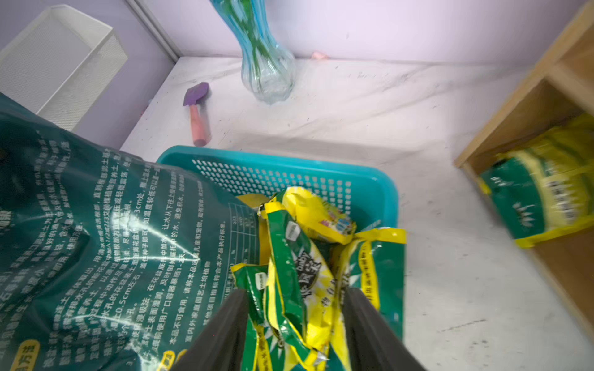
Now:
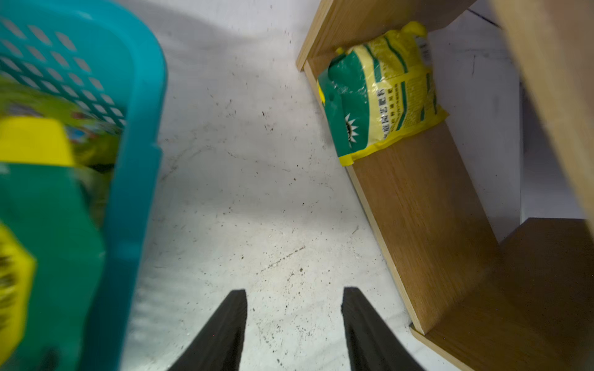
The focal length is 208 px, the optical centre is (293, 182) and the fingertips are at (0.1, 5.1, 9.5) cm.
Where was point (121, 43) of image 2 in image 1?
[376, 185]
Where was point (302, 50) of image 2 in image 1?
[461, 155]
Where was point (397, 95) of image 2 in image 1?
[577, 185]
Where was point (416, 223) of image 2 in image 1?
out of view
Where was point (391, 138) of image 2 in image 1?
[580, 223]
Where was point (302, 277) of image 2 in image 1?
[487, 350]
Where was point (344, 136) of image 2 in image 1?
[516, 221]
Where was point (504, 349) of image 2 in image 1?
out of view
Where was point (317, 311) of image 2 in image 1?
out of view
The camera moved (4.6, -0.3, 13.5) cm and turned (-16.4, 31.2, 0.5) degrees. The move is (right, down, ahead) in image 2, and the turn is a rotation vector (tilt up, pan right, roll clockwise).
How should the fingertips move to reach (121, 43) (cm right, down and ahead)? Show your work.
Same point in image 1: (376, 185)
Lens distortion: small
Corrected for the turn = (376, 185) rotated by (16.4, -31.2, -0.5) degrees = (258, 124)
Parallax in x = 258 - 121 = 137 px
Pixels from centre = 258 - 293 = -35 px
Depth = (focal length * move right - pixels from centre * move ahead) / parallax = (208 * 4.6 - (-35) * 13.5) / 137 = (956.8 - (-472.5)) / 137 = 1429.3 / 137 = 10.4 cm
Right of the camera ~ -8.6 cm
Down from the camera ~ -6.5 cm
From the fingertips = (right, down, depth) - fingertips = (-8.6, -6.5, 10.4) - (0.1, 5.1, 9.5) = (-8.7, -11.6, 0.9) cm
Would closing now pinch that exact spot? no
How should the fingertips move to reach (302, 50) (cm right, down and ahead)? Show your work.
Same point in image 1: (461, 155)
Lens distortion: small, but non-square pixels can throw off triangulation
Depth ~ 22.1 cm
Right of the camera ~ 0.9 cm
Down from the camera ~ -13.1 cm
From the fingertips = (right, down, depth) - fingertips = (0.9, -13.1, 22.1) - (0.1, 5.1, 9.5) = (0.8, -18.2, 12.6) cm
Would closing now pinch that exact spot? no
